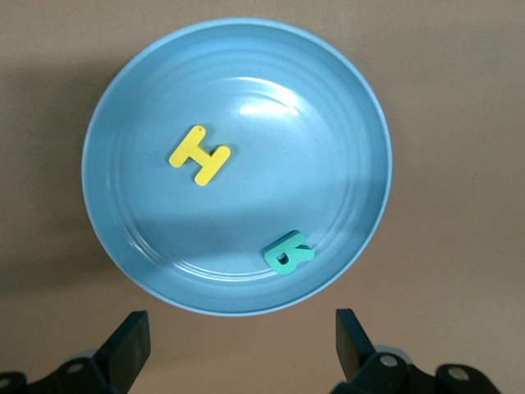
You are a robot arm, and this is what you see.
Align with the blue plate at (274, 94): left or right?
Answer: right
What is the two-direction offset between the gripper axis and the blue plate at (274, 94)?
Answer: right by 0.018 m, up by 0.121 m
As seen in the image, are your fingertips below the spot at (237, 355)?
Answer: no
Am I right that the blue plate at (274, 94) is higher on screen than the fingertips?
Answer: yes
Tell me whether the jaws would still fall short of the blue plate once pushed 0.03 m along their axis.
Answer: yes
